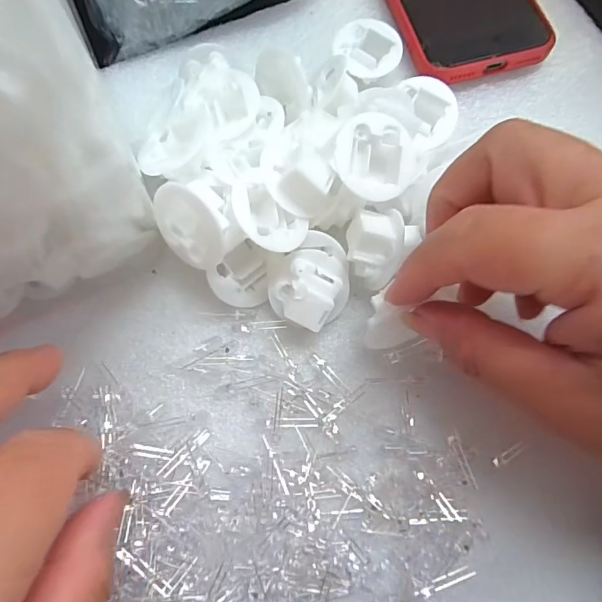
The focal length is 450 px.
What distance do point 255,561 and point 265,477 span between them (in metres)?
0.029

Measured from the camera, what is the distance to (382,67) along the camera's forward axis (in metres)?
0.215

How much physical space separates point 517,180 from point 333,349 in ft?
0.314

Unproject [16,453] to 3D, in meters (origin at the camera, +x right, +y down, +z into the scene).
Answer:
(-0.073, 0.039, 0.114)

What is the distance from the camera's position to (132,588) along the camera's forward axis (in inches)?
5.97

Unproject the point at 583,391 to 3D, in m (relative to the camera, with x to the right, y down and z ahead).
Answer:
(0.075, 0.024, 0.116)

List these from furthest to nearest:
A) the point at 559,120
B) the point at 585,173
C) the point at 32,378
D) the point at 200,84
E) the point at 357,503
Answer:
the point at 559,120 → the point at 200,84 → the point at 357,503 → the point at 32,378 → the point at 585,173

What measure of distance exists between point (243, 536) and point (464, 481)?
86 millimetres

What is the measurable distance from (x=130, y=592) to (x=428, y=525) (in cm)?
10.8

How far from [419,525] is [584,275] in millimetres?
110

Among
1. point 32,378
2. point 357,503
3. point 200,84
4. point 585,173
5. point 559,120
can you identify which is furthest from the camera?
point 559,120

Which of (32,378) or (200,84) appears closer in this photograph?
(32,378)

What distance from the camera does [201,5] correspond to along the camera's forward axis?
22.7 cm

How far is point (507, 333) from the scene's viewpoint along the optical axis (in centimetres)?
13.4

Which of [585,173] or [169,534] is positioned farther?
[169,534]

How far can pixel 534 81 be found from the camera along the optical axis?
0.749 feet

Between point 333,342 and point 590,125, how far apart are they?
0.167 metres

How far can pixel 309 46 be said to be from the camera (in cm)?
23.7

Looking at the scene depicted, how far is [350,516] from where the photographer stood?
0.543 feet

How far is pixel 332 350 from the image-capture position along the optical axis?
0.190 m

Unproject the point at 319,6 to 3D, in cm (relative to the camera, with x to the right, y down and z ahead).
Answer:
(1.0, -15.8, 24.6)

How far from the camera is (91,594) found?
0.402 ft

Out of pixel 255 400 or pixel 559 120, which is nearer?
pixel 255 400
